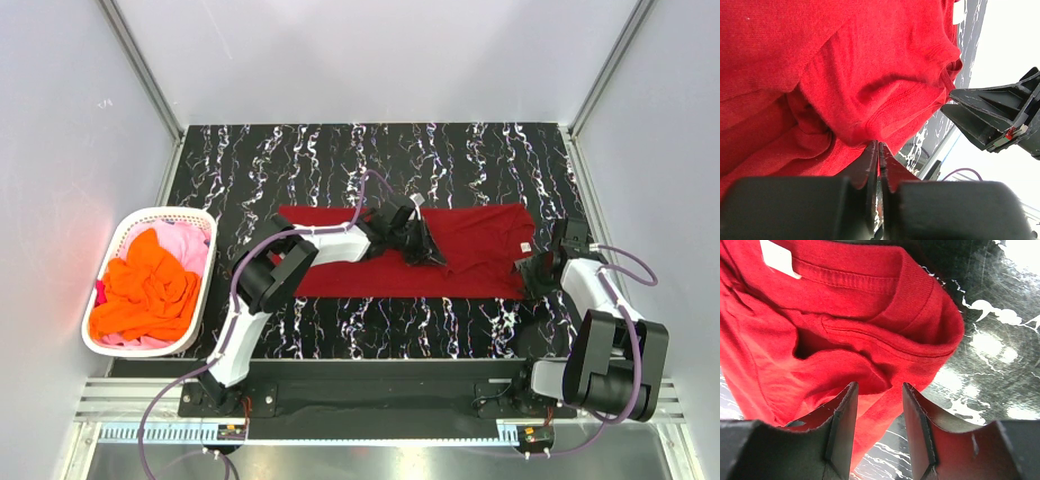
Looking down the gripper's axis, the fingertips are behind the small white label at 780,259 by 5 cm.
